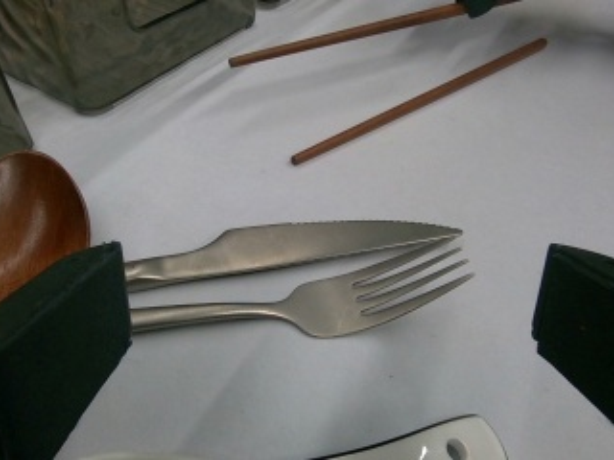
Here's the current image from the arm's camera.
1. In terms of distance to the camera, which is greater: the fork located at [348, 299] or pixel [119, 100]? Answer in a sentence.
Seen from the camera, of the fork located at [348, 299] and pixel [119, 100] the further one is pixel [119, 100].
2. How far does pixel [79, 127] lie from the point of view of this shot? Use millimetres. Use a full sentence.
The distance between the camera and pixel [79, 127] comes out to 198 millimeters.
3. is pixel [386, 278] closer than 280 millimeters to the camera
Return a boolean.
True
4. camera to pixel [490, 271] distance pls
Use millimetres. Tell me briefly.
The camera sees pixel [490, 271] at a depth of 174 millimeters.
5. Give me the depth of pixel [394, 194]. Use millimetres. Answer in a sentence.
In this image, the depth of pixel [394, 194] is roughly 197 millimeters.
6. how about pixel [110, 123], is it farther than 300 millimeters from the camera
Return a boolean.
False
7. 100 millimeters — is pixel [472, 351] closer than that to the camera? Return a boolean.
False
